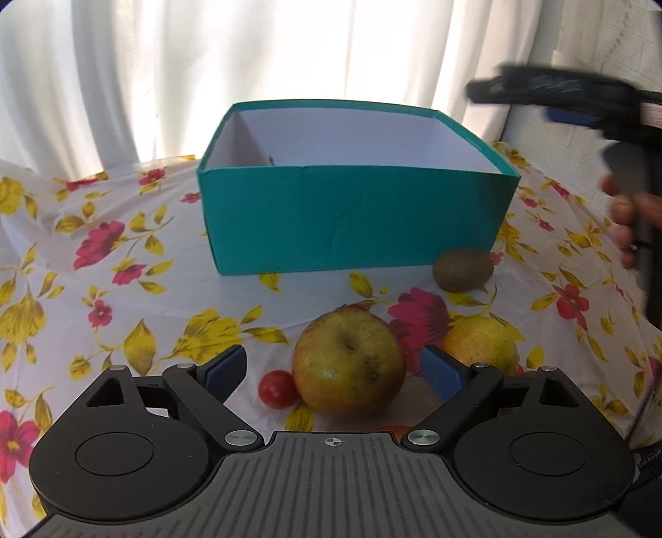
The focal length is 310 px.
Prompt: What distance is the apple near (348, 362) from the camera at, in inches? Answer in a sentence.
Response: I'd estimate 6.5 inches.

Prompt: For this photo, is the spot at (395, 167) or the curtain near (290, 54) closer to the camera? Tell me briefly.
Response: the spot at (395, 167)

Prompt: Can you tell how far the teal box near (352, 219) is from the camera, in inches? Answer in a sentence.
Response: I'd estimate 9.9 inches.

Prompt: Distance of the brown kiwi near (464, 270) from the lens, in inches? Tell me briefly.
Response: Around 10.4 inches.

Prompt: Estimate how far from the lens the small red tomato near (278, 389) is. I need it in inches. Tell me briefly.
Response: 7.4 inches.

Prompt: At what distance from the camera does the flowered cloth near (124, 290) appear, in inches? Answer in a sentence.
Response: The camera is 10.0 inches from the flowered cloth near (124, 290).

